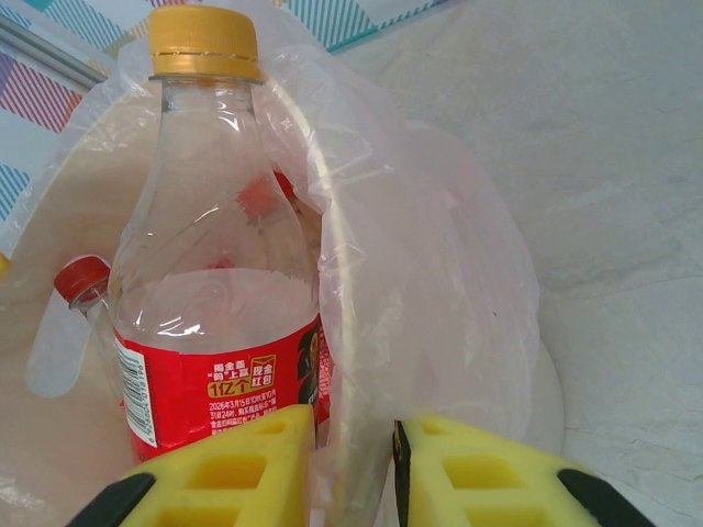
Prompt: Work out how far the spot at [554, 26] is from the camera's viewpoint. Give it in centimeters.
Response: 41.3

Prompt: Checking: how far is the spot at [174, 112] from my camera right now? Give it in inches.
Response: 4.8

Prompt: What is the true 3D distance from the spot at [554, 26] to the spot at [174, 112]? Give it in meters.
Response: 0.426

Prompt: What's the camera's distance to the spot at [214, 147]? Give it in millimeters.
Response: 126

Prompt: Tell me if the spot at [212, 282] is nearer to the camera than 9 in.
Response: Yes

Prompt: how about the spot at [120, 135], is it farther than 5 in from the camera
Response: Yes

